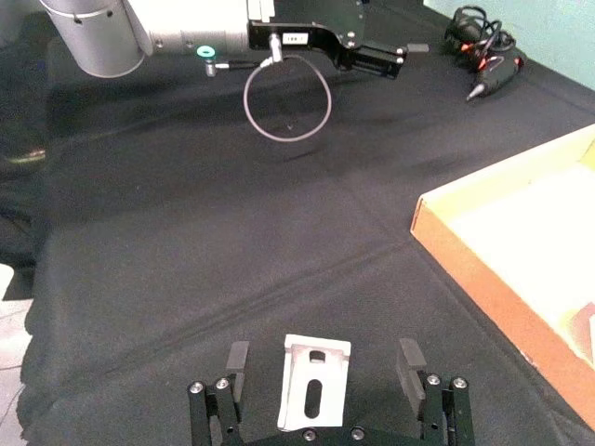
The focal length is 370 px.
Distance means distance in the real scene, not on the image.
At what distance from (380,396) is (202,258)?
0.159 m

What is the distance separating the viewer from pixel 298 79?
1.494 feet

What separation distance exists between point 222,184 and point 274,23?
141 millimetres

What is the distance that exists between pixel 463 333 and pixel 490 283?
0.121 feet

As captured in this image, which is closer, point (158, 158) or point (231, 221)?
point (231, 221)

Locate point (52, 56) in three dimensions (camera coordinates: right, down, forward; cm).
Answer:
(-34.2, -23.5, 50.7)

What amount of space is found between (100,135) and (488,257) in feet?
1.281

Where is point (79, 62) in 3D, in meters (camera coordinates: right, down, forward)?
(-0.176, -0.131, 0.294)

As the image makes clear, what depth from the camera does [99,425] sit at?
207 mm

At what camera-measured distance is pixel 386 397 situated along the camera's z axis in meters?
0.215

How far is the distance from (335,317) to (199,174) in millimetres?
189

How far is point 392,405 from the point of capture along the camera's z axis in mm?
212

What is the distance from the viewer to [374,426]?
0.672 feet

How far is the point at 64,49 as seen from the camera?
521mm

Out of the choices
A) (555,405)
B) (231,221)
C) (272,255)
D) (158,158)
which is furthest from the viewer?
(158,158)

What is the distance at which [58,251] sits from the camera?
11.37 inches

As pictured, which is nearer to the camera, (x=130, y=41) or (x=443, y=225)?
(x=443, y=225)

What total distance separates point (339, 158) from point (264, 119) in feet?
0.332

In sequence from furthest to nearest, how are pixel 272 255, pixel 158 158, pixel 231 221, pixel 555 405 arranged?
pixel 158 158 → pixel 231 221 → pixel 272 255 → pixel 555 405

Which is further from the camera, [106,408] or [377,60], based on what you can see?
[377,60]

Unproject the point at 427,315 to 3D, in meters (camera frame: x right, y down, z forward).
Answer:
(0.089, 0.062, 0.248)

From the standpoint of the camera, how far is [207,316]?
25.1 centimetres

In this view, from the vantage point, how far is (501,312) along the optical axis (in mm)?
233
